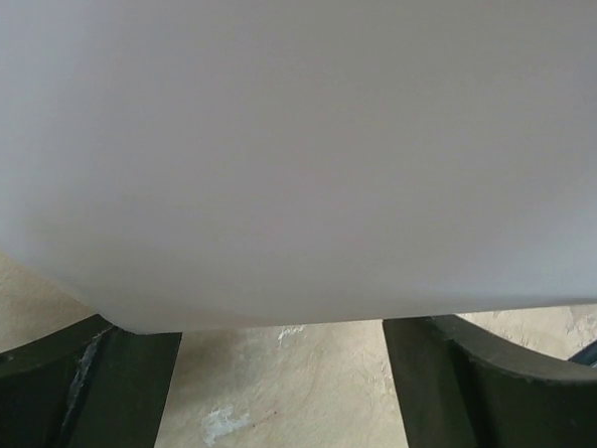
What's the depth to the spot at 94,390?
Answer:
It's about 3.2 in away.
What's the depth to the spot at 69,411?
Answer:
It's about 2.9 in away.
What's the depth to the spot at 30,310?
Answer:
It's about 5.0 in away.
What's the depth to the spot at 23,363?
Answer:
It's about 2.8 in away.
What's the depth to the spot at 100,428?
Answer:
It's about 3.3 in away.
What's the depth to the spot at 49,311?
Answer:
It's about 5.1 in away.
